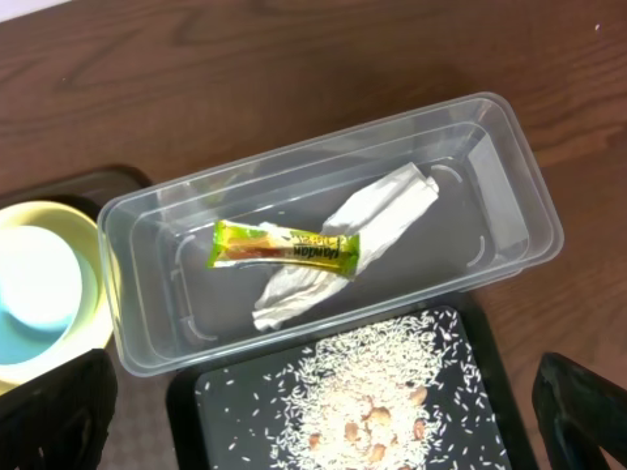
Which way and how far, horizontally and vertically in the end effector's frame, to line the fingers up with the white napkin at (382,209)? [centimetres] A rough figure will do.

Right 5 centimetres, then down 7 centimetres.

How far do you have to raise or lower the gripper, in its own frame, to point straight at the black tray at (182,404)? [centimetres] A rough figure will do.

Down 22 centimetres.

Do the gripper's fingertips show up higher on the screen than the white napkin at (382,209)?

No.

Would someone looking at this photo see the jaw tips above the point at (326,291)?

No.

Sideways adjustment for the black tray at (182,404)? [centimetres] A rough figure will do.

Left 12 centimetres.

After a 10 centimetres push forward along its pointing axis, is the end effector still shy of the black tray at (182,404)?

Yes.

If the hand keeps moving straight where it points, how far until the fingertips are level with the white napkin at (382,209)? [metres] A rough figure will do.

0.28 metres.

